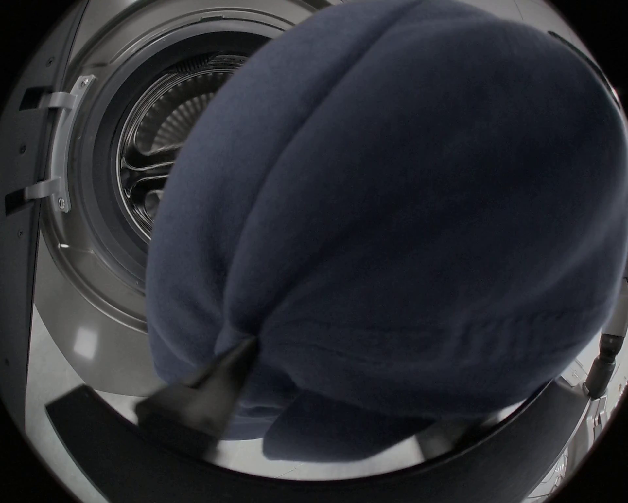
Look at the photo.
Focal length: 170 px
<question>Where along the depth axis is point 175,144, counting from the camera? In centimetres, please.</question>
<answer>Approx. 27.8 cm</answer>
